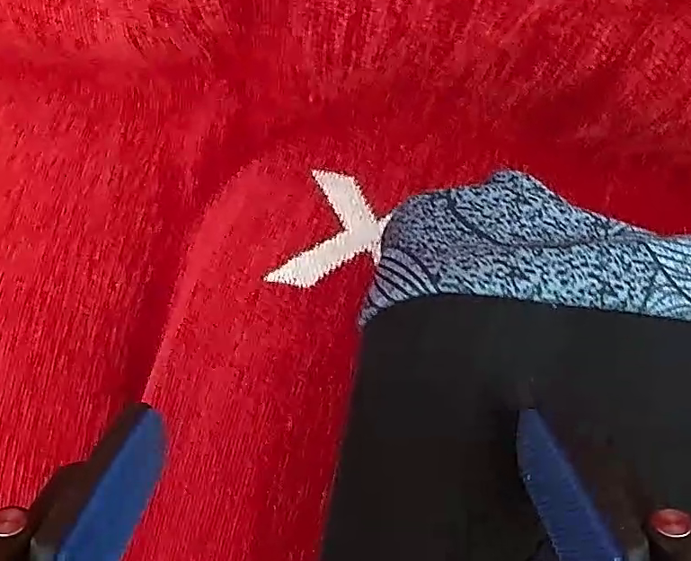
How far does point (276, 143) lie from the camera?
0.210 metres

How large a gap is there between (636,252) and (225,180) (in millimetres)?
156

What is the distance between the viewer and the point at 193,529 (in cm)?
17.6

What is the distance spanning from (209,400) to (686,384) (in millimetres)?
155

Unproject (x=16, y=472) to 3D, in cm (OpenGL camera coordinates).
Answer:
(-12.5, -7.5, -17.6)

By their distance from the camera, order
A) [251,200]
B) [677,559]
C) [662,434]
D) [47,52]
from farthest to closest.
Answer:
[251,200] > [47,52] > [662,434] > [677,559]

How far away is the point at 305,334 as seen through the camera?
196mm

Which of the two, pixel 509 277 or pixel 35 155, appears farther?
pixel 35 155

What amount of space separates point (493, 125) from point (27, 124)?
0.630ft

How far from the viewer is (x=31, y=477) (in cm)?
17.7

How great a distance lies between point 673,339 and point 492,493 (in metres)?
0.063

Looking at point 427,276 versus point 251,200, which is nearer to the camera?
point 427,276

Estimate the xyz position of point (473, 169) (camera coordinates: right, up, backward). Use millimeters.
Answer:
(48, 41, -200)

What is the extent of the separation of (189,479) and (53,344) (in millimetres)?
74

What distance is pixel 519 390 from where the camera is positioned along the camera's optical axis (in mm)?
128

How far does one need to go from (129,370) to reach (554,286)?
156mm

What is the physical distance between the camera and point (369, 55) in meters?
0.151

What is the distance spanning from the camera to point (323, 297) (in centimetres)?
19.9

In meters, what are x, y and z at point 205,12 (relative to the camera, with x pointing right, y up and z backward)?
(-0.040, 0.077, -0.142)

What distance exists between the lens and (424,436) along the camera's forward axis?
12.9 cm

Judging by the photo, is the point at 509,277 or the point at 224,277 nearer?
the point at 509,277

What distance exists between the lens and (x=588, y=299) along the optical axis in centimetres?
13.3

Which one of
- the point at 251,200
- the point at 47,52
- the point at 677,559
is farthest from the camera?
the point at 251,200
